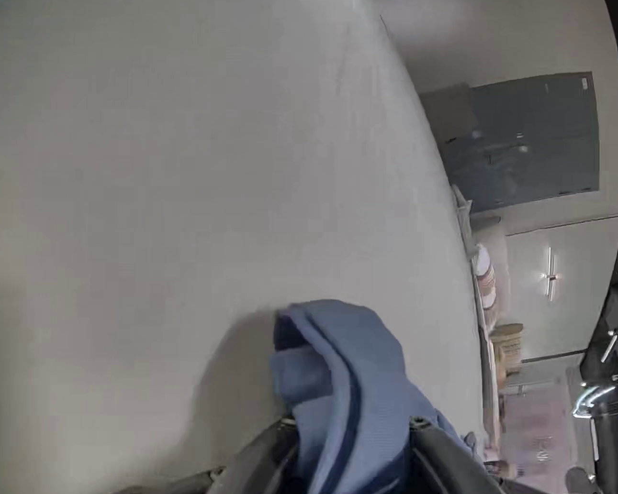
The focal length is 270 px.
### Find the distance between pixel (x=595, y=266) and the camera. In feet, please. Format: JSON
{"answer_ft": 7.9}

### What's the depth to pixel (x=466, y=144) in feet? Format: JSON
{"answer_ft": 7.9}

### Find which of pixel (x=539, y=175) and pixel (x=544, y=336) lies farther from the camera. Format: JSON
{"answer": "pixel (x=544, y=336)"}

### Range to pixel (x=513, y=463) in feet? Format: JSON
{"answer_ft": 11.8}

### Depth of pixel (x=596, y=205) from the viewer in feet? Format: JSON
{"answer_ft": 6.6}

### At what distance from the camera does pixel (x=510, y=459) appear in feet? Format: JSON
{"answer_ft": 12.3}

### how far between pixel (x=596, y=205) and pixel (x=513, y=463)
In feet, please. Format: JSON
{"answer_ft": 19.8}

